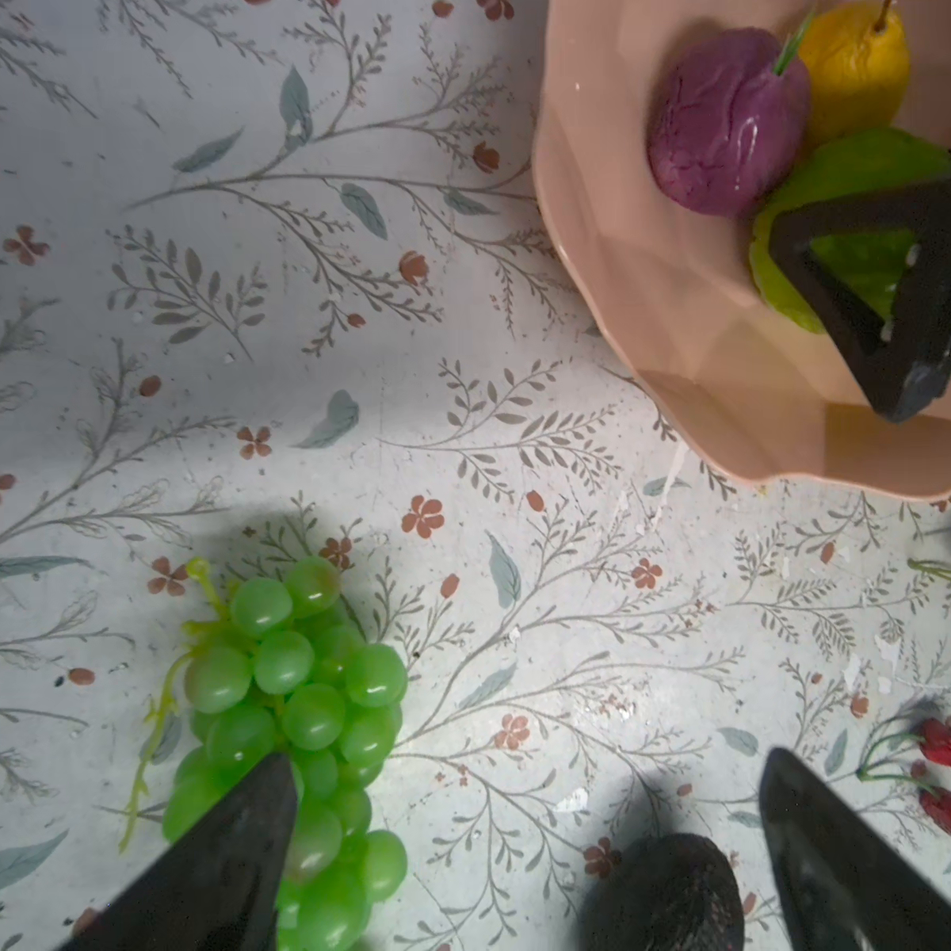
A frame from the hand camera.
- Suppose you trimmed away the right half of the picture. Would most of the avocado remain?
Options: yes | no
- no
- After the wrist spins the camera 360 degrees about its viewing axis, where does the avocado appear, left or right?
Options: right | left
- right
